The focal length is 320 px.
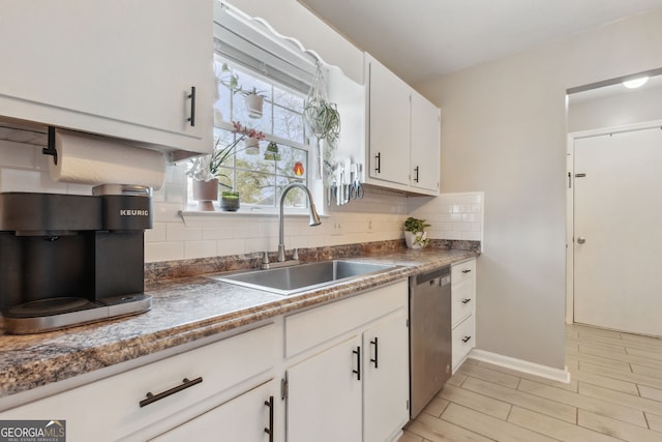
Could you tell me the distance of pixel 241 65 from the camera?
180 centimetres

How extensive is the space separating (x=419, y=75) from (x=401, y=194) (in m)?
1.11

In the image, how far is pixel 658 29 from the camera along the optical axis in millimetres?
2031

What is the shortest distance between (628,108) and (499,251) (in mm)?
2312

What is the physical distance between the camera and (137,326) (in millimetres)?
726

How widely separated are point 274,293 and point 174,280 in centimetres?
50

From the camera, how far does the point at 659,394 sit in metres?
2.06

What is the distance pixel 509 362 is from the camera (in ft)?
8.29

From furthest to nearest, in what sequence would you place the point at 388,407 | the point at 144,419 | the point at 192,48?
the point at 388,407
the point at 192,48
the point at 144,419

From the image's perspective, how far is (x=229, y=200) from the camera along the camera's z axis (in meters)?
1.57

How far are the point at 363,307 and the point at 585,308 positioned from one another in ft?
11.3

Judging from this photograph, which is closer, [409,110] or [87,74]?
[87,74]

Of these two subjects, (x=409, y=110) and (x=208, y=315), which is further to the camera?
(x=409, y=110)

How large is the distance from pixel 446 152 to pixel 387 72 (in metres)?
1.08

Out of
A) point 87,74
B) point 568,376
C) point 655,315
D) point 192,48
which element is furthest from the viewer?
point 655,315

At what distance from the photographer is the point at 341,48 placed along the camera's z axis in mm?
1771

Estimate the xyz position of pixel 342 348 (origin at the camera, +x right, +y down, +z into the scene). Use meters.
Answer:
(0.05, 0.51, 1.26)

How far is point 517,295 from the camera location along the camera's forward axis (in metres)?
2.53

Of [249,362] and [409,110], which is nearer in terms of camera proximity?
[249,362]

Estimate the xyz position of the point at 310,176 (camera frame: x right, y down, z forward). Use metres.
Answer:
(-0.14, -0.31, 2.21)

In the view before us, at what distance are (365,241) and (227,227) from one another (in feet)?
4.02

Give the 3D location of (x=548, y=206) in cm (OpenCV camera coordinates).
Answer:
(166, -11, 240)

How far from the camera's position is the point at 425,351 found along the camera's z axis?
5.95ft
